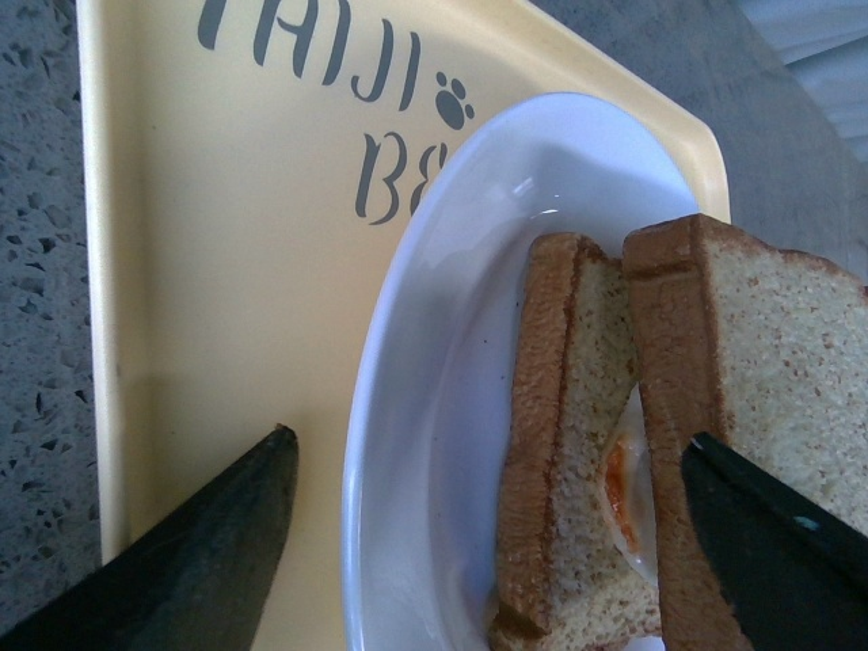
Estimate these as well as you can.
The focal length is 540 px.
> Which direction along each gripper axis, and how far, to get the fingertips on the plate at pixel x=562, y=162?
2.5 centimetres to the right, 3.8 centimetres up, 6.6 centimetres forward
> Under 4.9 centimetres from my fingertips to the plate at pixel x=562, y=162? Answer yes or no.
no
